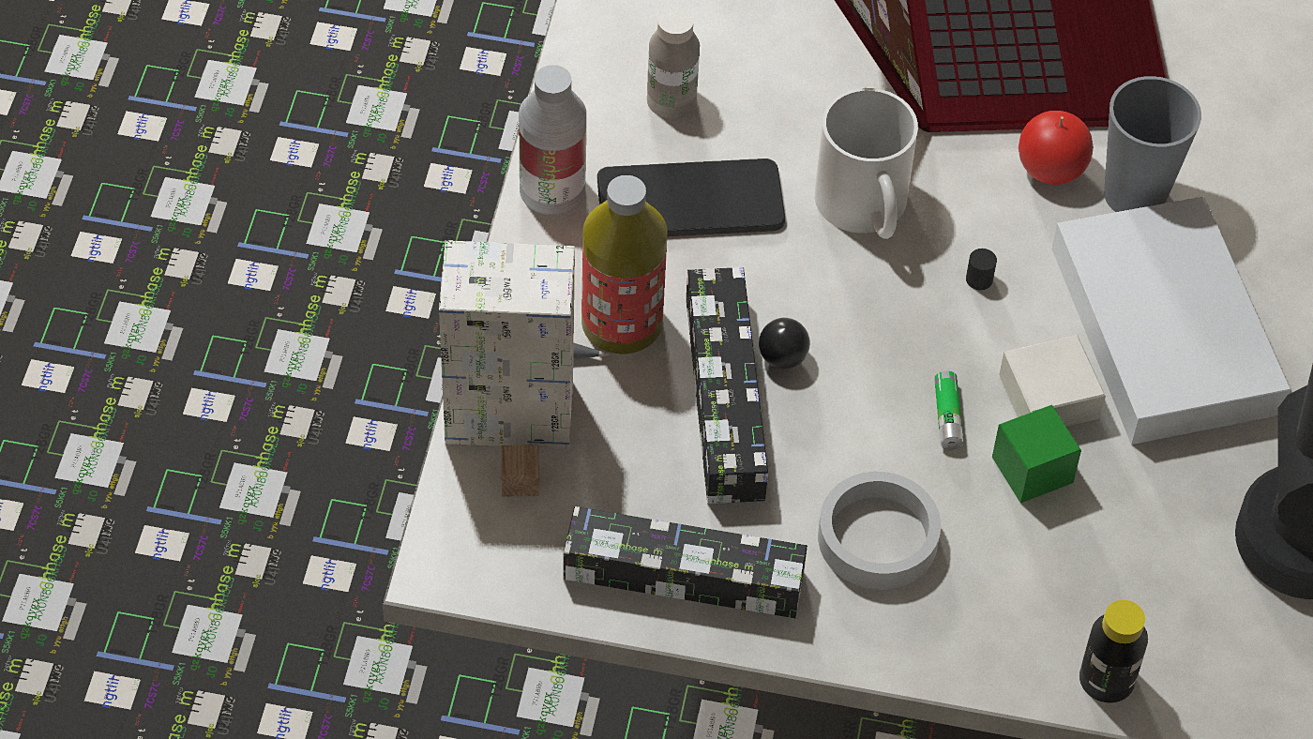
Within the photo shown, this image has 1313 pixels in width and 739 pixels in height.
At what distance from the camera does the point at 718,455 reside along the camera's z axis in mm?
2460

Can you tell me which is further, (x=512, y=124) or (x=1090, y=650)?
(x=512, y=124)

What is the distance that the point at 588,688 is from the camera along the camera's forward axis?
11.098ft

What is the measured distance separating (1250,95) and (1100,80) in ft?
0.437

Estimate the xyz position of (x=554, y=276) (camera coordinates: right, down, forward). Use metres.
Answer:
(-0.077, -0.071, 2.383)

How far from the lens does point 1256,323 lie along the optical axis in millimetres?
2557

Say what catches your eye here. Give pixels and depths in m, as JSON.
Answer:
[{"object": "box", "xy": [684, 562], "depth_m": 2.405}, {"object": "cup", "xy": [1147, 141], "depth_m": 2.660}]

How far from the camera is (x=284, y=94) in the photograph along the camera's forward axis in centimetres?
385.2

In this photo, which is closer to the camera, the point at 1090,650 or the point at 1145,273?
the point at 1090,650

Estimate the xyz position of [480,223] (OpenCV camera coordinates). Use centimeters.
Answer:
(-20.9, -17.3, 374.5)

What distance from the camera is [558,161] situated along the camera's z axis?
8.495ft

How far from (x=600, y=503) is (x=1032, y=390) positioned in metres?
0.356

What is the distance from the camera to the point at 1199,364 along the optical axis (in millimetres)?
2531

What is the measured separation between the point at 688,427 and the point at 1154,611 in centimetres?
39.6

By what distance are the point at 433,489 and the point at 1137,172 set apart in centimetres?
63.9

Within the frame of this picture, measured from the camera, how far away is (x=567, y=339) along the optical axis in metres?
2.388

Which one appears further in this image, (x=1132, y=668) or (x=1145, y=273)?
(x=1145, y=273)

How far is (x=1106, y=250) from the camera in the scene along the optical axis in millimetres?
2595
